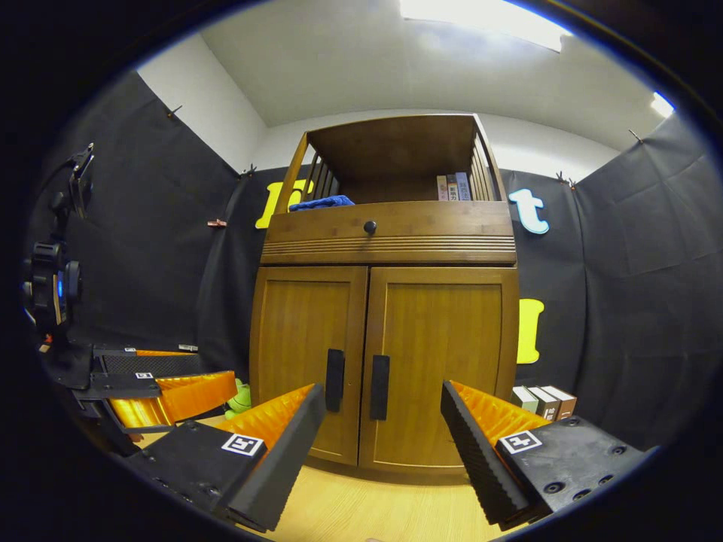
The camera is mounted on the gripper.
| point column 556, row 297 ↔ point column 228, row 369 distance (centimetres) | 150 |
| lens-to-point column 376, row 342 distance (centimetres) | 42 |
| point column 228, row 369 depth (from camera) (centimetres) | 89 |
| distance from camera to point column 347, row 208 (centimetres) | 53 |
| deeper object, point column 278, row 407 vs point column 565, row 158 | point column 565, row 158 |
| measured depth of point column 230, row 299 (centimetres) | 102 |
